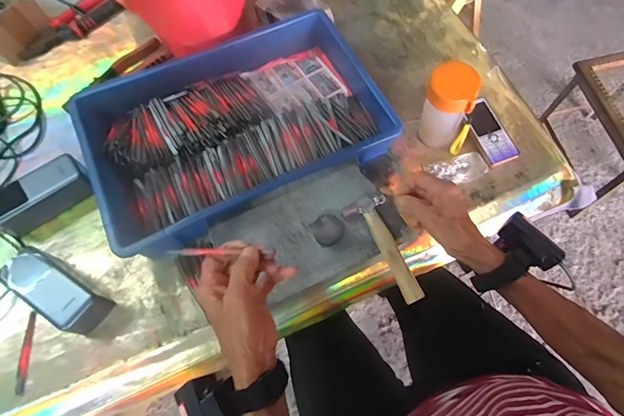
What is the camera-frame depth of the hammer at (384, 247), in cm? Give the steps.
Edges: (359, 198), (424, 297)
Actual size across the view ≈ 15.4 cm
Apparent size = sqrt((424 - 359)^2 + (297 - 198)^2) = 118 px
Focal length ≈ 380 px
Depth = focal length * actual size / apparent size = 380 * 15.4 / 118 = 49.6 cm
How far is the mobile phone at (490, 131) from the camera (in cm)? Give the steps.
Edges: (476, 100), (513, 158)
Actual size across the view ≈ 11.6 cm
Apparent size = sqrt((513 - 476)^2 + (158 - 100)^2) = 69 px
Depth = focal length * actual size / apparent size = 380 * 11.6 / 69 = 63.9 cm
